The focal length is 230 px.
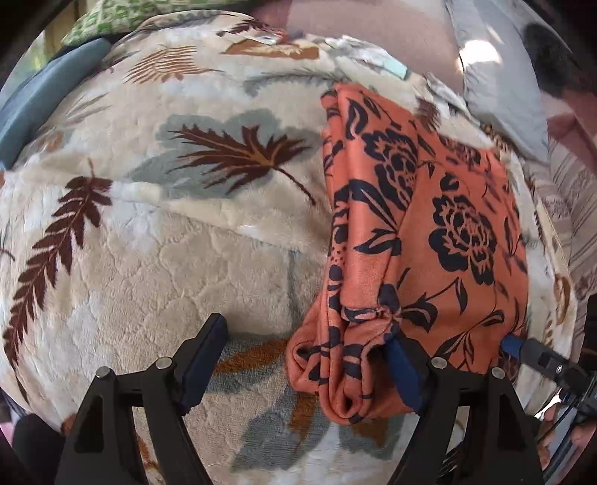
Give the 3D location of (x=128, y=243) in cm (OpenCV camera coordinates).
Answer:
(-10.7, -0.8, 11.6)

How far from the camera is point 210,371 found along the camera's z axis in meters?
0.086

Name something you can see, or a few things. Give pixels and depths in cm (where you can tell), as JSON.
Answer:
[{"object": "cream leaf-patterned blanket", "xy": [157, 261], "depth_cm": 11.8}, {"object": "grey pillow", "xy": [496, 82]}]

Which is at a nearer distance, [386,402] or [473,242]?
[386,402]

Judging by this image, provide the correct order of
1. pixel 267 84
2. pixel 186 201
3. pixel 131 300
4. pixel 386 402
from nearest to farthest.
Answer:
1. pixel 386 402
2. pixel 131 300
3. pixel 186 201
4. pixel 267 84

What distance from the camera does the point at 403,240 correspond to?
0.109 metres

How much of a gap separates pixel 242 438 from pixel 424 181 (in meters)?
0.192

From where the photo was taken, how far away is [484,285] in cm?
11.7

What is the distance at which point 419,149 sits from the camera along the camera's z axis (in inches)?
5.57

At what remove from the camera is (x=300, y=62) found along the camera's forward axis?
24.9cm

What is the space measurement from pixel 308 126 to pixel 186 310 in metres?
0.187

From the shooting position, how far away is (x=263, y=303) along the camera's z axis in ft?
0.414

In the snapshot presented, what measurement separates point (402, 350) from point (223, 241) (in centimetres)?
11.2

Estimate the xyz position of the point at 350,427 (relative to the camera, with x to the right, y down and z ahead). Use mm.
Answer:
(32, 105, 109)

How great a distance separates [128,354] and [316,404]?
11.2 cm

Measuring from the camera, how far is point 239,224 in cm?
13.2

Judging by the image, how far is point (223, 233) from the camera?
0.442ft

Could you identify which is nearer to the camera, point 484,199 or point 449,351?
point 449,351
